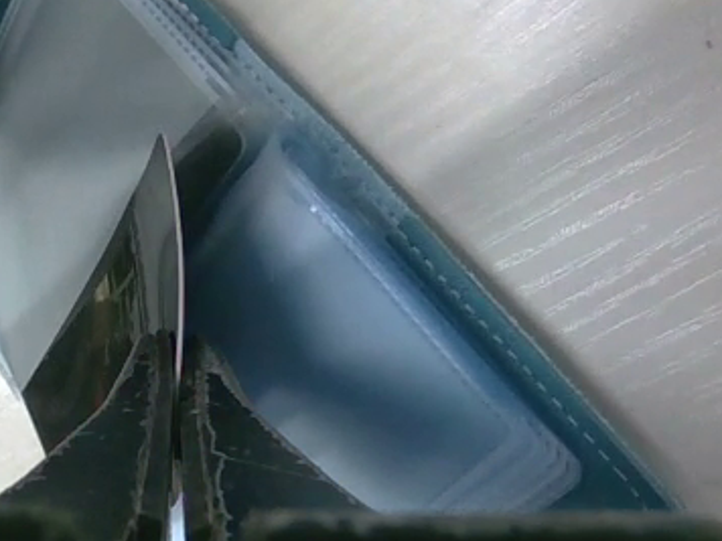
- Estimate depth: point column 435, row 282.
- Point column 435, row 282 sits about 0.140 m away.
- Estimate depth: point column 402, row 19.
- Point column 402, row 19 sits about 0.138 m away.
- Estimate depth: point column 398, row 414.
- Point column 398, row 414 sits about 0.141 m away.
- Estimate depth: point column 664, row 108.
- Point column 664, row 108 sits about 0.124 m away.
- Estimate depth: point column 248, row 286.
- Point column 248, row 286 sits about 0.147 m away.
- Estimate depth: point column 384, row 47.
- Point column 384, row 47 sits about 0.140 m away.
